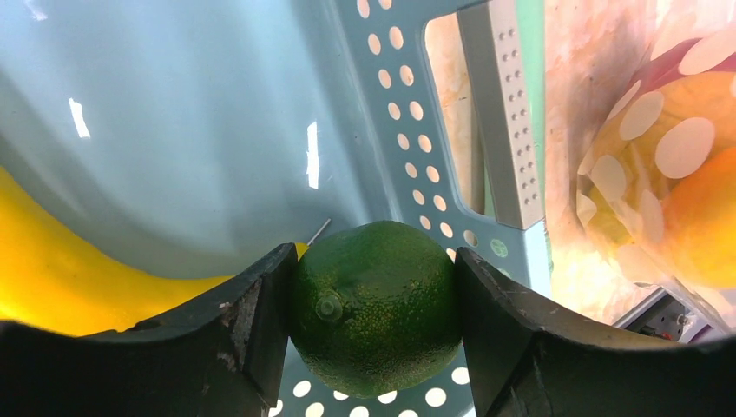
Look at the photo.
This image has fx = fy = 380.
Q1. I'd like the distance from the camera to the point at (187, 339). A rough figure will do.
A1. Close to 6cm.

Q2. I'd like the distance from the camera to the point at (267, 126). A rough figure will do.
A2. Close to 16cm.

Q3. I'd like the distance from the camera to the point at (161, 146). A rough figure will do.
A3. Close to 14cm.

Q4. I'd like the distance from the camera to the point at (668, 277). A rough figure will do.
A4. Close to 22cm.

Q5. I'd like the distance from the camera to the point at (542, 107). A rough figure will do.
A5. Close to 25cm.

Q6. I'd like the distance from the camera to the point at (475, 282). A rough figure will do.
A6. Close to 11cm.

